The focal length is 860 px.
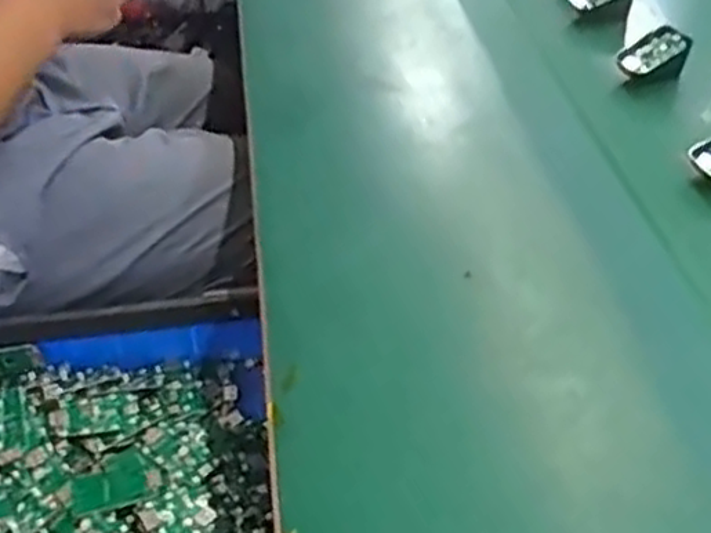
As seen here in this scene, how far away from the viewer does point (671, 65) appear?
82.9cm

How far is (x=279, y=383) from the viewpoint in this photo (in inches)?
21.27

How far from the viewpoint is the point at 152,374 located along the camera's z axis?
0.724 m

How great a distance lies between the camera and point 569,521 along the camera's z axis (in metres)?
0.482

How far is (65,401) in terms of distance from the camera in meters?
0.688

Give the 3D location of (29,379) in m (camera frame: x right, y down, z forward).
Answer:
(-0.263, 0.091, 0.712)

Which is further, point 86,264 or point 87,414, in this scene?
point 86,264

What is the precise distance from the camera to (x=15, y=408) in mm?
679

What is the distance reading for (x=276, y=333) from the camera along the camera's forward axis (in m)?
0.571

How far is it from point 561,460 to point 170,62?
73.1 cm

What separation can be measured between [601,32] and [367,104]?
291 mm

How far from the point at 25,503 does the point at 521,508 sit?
36.3cm

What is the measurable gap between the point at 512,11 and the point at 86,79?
504mm

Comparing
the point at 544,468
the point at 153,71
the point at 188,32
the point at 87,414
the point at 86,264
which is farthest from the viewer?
the point at 188,32

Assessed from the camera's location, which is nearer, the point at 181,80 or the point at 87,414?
the point at 87,414

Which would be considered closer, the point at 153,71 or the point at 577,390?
the point at 577,390

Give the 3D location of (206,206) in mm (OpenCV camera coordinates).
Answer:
(-133, -54, 779)

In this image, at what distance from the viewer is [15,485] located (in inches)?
25.47

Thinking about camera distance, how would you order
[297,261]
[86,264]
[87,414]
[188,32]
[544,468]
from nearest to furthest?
[544,468]
[297,261]
[87,414]
[86,264]
[188,32]

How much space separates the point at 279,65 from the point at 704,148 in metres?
0.415

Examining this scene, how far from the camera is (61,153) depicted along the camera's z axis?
78.2cm

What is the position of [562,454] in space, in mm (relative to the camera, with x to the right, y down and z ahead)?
(121, 110, 498)

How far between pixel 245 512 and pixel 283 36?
1.672 ft
